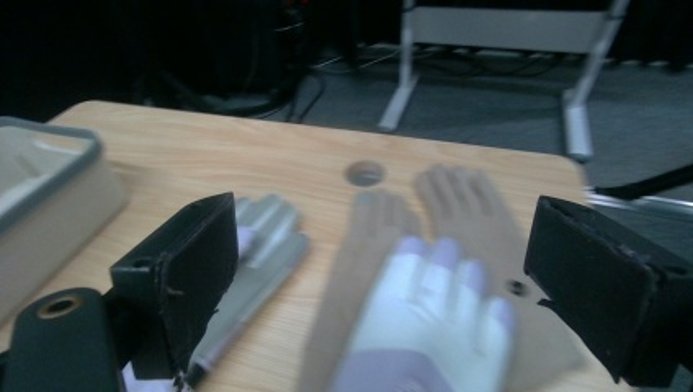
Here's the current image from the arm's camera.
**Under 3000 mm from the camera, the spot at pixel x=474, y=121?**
Yes

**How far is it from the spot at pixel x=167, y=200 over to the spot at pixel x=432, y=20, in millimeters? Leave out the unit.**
1418

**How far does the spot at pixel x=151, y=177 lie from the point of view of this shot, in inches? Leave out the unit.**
18.4

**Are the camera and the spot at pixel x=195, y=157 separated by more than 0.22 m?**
Yes

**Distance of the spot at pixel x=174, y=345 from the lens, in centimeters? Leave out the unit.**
6.5

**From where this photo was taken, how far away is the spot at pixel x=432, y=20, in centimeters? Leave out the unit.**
149.0

